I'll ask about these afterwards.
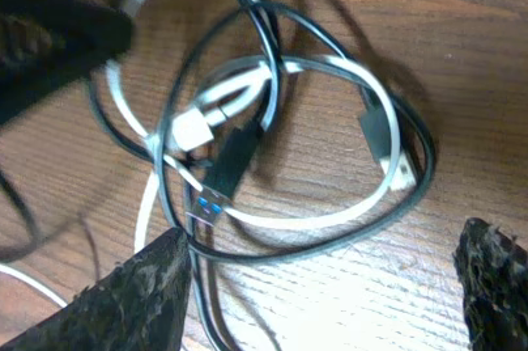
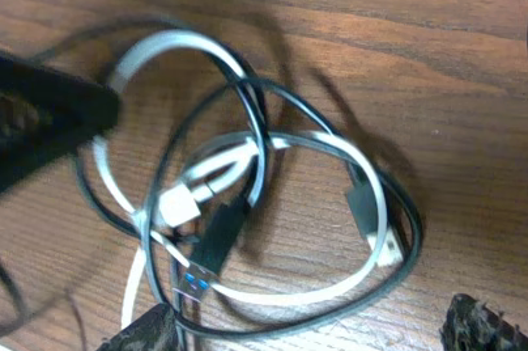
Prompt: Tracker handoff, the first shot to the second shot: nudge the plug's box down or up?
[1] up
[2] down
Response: [2]

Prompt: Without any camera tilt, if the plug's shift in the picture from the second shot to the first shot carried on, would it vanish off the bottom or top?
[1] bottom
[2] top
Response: [2]

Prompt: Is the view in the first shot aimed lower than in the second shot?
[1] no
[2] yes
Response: [2]

